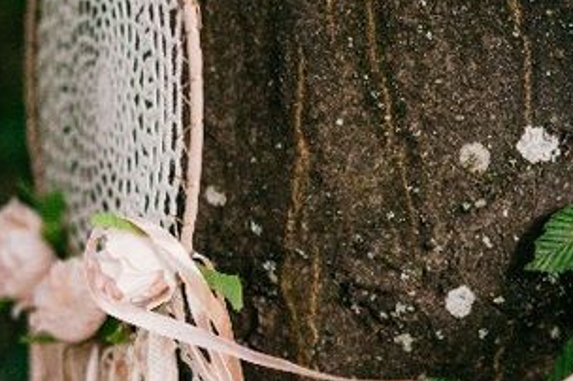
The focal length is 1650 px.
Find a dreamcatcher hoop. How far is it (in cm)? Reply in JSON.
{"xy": [123, 44], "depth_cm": 88.6}
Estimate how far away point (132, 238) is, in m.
0.823
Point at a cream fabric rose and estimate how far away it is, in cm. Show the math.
Location: (16, 253)
Edge pixels: (16, 306), (17, 200)
Size in the image = sqrt((17 - 16)^2 + (306 - 200)^2) = 106 px
Real size ≈ 6.2 cm
Distance from the camera = focal length * real size / size in the image = 1650 * 6.2 / 106 = 96.5 cm
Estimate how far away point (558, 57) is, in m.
0.822
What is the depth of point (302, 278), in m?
0.853
